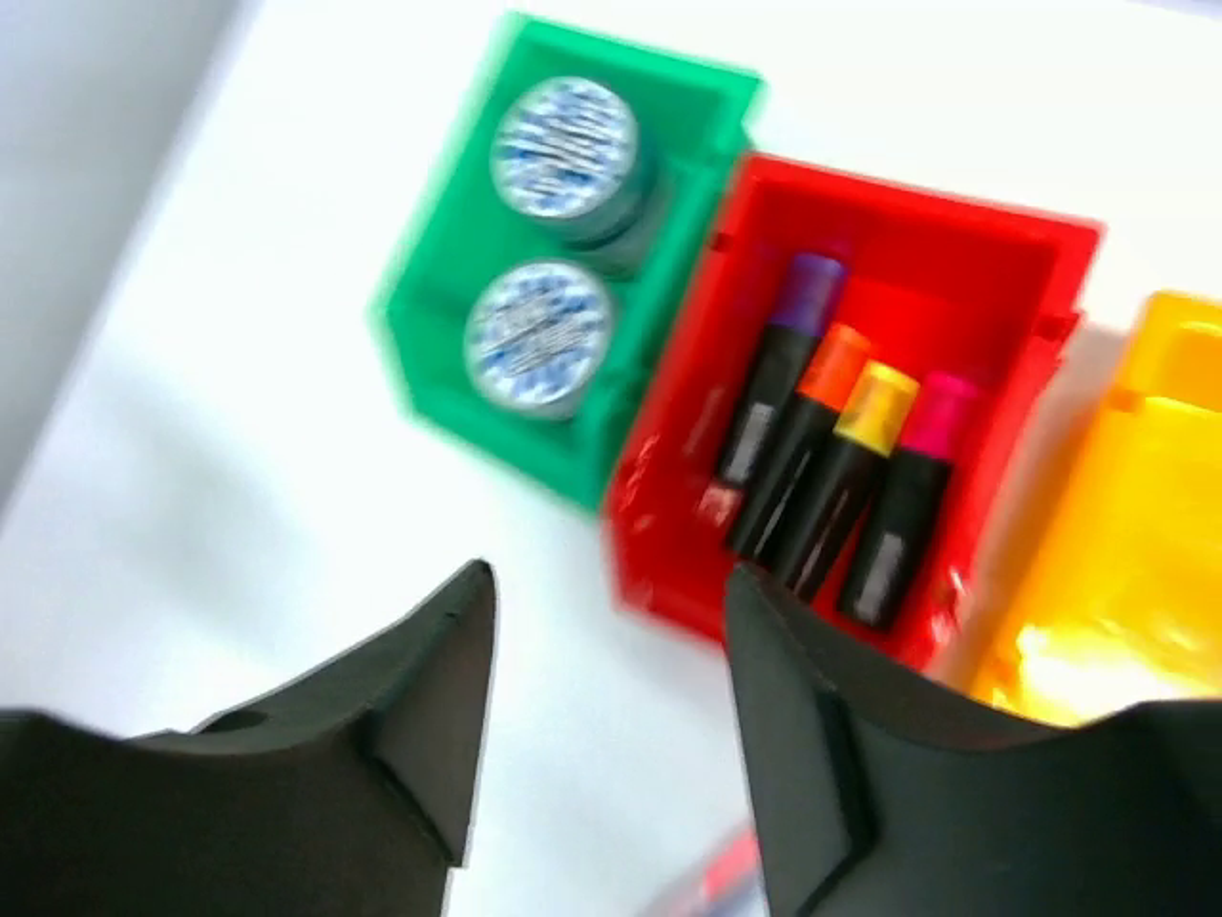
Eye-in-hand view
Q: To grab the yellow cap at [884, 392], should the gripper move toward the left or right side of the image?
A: right
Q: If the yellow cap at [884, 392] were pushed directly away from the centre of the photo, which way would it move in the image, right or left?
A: right
